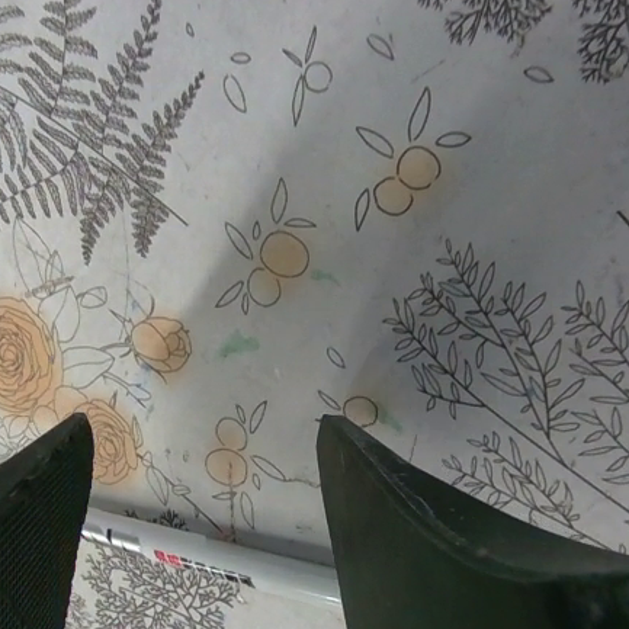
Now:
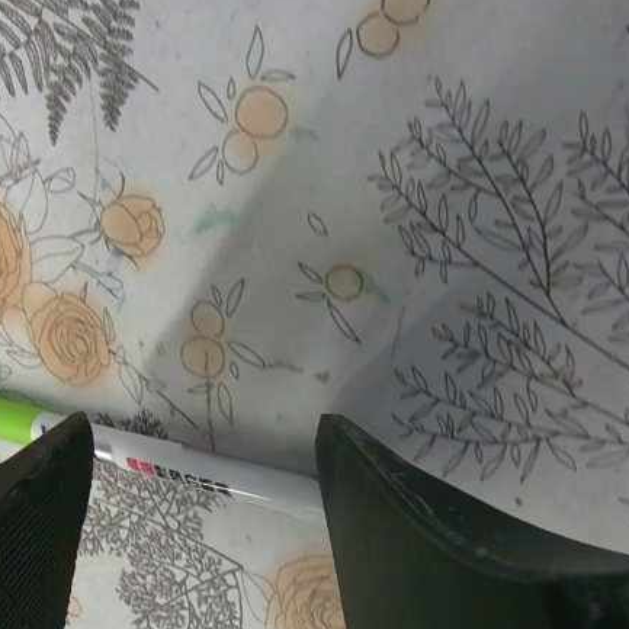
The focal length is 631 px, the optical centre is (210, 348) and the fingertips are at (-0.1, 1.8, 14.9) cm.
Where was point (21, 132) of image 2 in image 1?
[55, 250]
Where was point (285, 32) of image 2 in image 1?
[307, 186]
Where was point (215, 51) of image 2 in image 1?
[242, 196]
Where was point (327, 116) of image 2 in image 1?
[346, 263]
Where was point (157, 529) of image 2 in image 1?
[180, 620]
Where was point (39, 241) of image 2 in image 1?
[71, 350]
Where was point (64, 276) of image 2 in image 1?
[95, 384]
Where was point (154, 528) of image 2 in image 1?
[178, 618]
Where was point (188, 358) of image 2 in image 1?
[213, 467]
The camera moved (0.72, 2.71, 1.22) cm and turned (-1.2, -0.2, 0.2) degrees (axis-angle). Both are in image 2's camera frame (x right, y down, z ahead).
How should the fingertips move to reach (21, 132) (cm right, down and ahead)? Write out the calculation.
In image 1: (55, 250)
Lens distortion: small
With the camera's turn undone = (55, 250) rotated by (1.2, 0.2, -0.2) degrees = (56, 237)
Disparity in y = 237 - 132 = 105 px
Pixels from centre = 237 - 348 = -111 px
Depth = (focal length * move down - pixels from centre * move ahead) / disparity = (631 * 2.71 - (-111) * 1.22) / 105 = (1710.01 - (-135.42)) / 105 = 1845.43 / 105 = 17.6 cm
Right of the camera = (x - centre x) * depth / focal length = (21 - 210) * 17.6 / 631 = -5.3 cm
Down from the camera = (y - centre y) * depth / focal length = (132 - 348) * 17.6 / 631 = -6.0 cm
From the fingertips = (right, down, depth) - fingertips = (-5.3, -6.0, 17.6) - (-0.1, 1.8, 14.9) = (-5.2, -7.8, 2.7) cm
Is that point where the fingertips would close? no
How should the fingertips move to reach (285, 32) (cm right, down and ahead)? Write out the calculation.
In image 1: (307, 186)
Lens distortion: small
With the camera's turn undone = (307, 186) rotated by (1.2, 0.2, -0.2) degrees = (309, 171)
Disparity in y = 171 - 32 = 139 px
Pixels from centre = 171 - 348 = -177 px
Depth = (focal length * move down - pixels from centre * move ahead) / disparity = (631 * 2.71 - (-177) * 1.22) / 139 = (1710.01 - (-215.94)) / 139 = 1925.95 / 139 = 13.9 cm
Right of the camera = (x - centre x) * depth / focal length = (285 - 210) * 13.9 / 631 = 1.7 cm
Down from the camera = (y - centre y) * depth / focal length = (32 - 348) * 13.9 / 631 = -7.0 cm
From the fingertips = (right, down, depth) - fingertips = (1.7, -7.0, 13.9) - (-0.1, 1.8, 14.9) = (1.8, -8.8, -1.0) cm
Is that point where the fingertips would close? no
